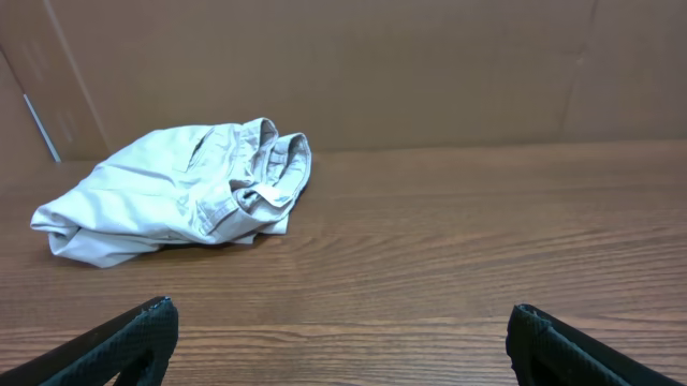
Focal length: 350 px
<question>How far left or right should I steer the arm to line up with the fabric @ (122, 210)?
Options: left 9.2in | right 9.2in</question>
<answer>left 9.2in</answer>
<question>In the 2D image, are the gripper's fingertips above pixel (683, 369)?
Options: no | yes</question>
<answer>yes</answer>
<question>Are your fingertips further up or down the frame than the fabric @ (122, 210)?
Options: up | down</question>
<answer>down</answer>
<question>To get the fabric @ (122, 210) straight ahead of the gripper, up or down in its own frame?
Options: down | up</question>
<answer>down</answer>
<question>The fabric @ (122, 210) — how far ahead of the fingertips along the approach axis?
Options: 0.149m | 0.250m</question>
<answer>0.250m</answer>
